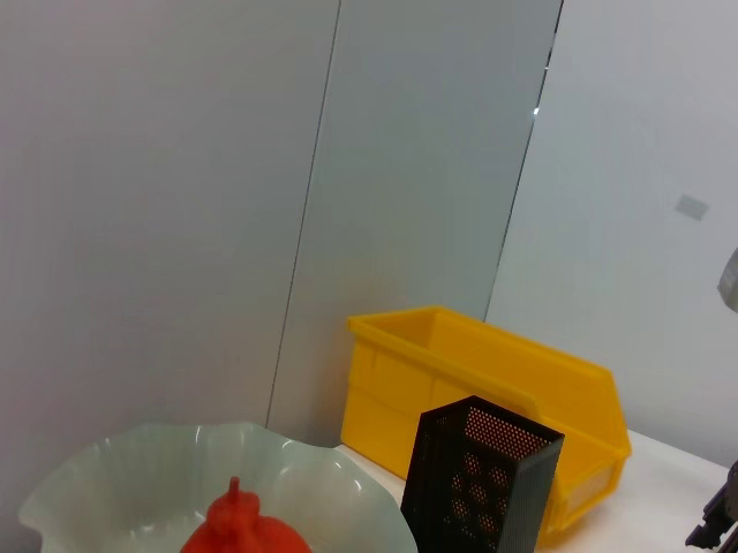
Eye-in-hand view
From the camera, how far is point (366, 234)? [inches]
25 in.
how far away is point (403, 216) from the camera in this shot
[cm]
68 cm.
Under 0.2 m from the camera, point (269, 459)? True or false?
False.
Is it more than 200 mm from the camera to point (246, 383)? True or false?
True.
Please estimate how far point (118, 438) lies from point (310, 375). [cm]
21 cm.
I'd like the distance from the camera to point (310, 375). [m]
0.63 m.
